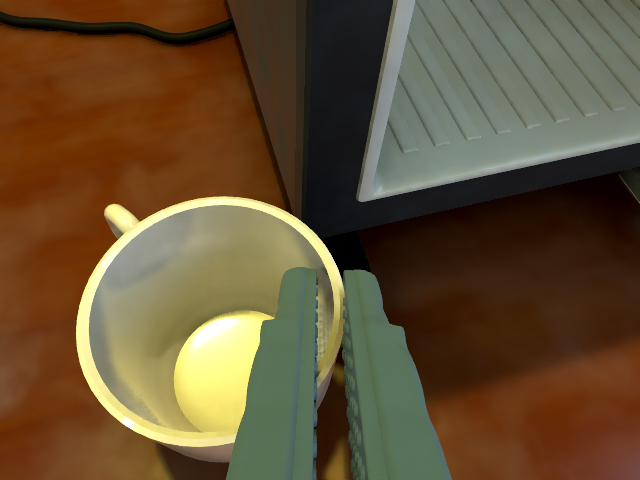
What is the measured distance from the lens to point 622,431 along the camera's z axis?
8.64 inches

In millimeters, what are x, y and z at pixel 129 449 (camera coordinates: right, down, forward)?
(-80, 89, 206)

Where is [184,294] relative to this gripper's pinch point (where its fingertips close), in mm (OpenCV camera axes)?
(-60, 5, 38)

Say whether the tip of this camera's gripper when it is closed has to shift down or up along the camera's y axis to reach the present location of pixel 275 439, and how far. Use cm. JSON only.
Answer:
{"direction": "down", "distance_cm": 1.8}

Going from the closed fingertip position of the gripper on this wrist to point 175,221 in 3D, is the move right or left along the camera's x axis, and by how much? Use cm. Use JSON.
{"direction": "left", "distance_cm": 5.2}

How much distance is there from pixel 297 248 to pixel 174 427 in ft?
0.282

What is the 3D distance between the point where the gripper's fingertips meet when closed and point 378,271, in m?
0.091

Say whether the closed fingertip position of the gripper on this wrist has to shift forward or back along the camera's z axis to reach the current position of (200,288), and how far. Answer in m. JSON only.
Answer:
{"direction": "forward", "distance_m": 0.042}

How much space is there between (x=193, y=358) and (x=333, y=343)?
97 millimetres

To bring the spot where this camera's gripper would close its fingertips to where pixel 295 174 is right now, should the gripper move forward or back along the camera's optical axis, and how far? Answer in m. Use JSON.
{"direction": "forward", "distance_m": 0.038}

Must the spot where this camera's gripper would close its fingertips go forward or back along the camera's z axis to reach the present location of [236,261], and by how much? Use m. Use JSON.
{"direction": "forward", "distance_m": 0.033}

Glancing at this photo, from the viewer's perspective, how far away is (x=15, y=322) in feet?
0.760

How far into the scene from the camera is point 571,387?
0.749ft

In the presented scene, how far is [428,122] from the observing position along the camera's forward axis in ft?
0.759

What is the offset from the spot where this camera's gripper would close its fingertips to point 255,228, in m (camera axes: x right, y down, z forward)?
(-0.026, -0.022, 0.009)

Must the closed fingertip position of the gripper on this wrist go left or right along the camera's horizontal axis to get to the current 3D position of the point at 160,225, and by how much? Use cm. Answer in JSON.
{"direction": "left", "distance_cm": 5.7}

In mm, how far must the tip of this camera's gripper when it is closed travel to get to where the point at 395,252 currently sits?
101

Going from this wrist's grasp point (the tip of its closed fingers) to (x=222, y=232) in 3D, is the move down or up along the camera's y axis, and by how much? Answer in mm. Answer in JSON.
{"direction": "up", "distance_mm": 20}

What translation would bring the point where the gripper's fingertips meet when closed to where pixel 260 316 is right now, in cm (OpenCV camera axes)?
(-3.0, 1.8, 5.9)

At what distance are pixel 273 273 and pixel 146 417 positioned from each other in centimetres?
7.3
